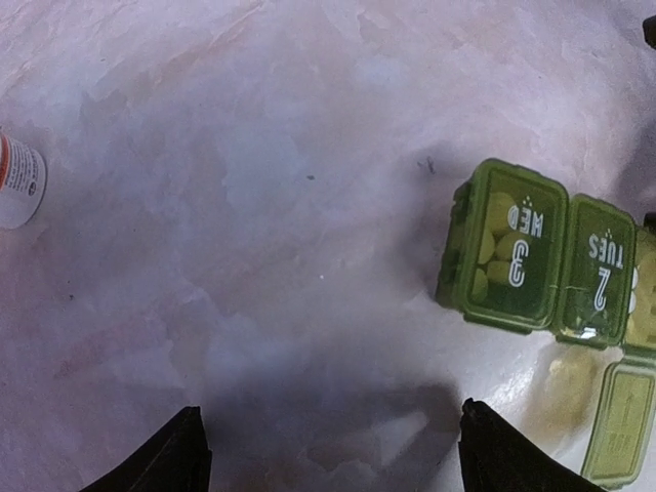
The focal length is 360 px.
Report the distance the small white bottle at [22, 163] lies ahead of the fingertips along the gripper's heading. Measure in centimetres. 3.3
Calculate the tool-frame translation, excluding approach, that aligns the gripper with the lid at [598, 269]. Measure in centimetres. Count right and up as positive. [7.2, 4.6]
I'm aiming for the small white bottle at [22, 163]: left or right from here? left
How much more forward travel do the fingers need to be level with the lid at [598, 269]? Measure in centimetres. 0.6
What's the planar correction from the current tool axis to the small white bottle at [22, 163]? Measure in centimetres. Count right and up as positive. [-10.7, 7.3]
